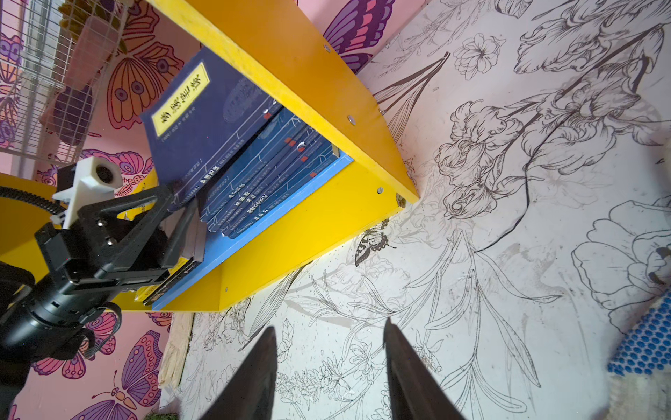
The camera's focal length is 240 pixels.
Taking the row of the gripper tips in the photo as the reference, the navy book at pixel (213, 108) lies above it.
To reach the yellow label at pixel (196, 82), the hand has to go left.
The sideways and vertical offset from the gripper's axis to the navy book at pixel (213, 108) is 4 inches left and 2 inches up.
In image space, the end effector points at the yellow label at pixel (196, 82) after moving up.
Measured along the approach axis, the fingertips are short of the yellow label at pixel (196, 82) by 9 inches.
